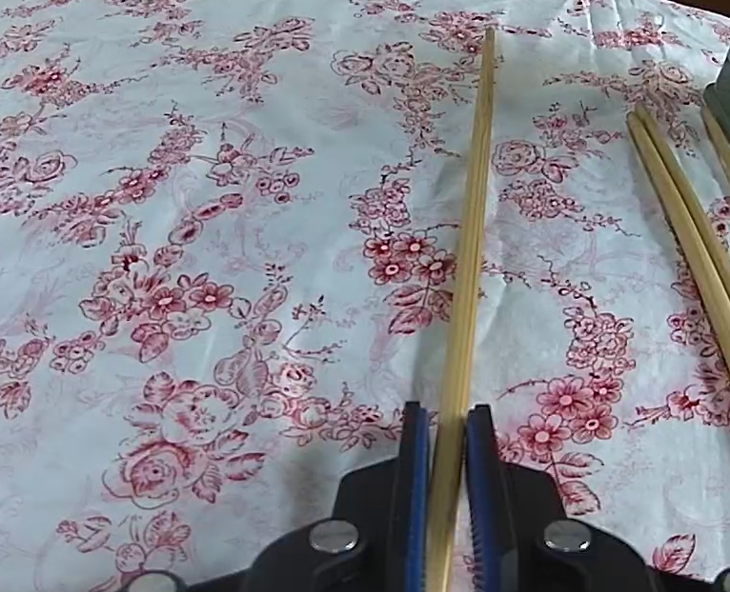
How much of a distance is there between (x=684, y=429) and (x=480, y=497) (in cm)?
7.1

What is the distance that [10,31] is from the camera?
258 mm

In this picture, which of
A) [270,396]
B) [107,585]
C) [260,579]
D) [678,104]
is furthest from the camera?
[678,104]

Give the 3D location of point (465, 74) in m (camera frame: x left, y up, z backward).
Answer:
(-0.038, 0.088, -0.218)

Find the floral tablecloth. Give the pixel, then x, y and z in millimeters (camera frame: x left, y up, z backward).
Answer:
(65,282), at (88, 4, -155)

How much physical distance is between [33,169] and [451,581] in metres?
0.189

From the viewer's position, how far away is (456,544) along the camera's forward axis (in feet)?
0.377

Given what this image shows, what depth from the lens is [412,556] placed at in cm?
7.6

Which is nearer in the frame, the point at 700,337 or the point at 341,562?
the point at 341,562

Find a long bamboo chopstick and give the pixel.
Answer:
(472, 234)

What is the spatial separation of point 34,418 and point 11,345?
2.5cm

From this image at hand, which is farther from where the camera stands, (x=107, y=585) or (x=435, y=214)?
(x=435, y=214)

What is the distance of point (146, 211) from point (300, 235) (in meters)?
0.051

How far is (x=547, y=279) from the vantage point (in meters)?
0.156

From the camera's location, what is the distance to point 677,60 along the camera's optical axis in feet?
0.779

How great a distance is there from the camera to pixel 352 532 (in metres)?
0.079

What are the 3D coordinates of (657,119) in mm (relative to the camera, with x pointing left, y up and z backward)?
(-115, 71, -206)

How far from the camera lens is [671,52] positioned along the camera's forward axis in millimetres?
241

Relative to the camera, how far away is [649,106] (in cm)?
21.0
